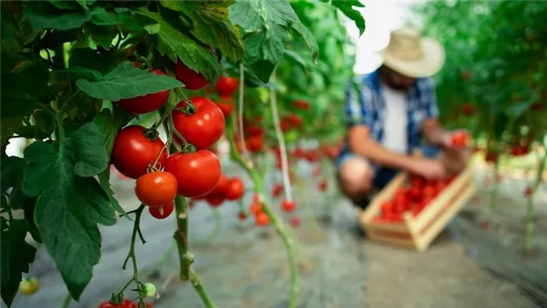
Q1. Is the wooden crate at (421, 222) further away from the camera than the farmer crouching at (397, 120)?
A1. No.

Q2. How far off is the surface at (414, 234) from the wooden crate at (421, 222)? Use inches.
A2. 3.6 in.

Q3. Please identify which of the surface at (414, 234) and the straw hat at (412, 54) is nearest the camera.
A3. The surface at (414, 234).

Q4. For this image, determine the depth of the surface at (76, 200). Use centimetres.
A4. 134.9 cm.

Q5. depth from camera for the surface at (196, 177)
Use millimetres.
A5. 1420 mm.

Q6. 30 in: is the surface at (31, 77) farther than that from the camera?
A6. Yes.

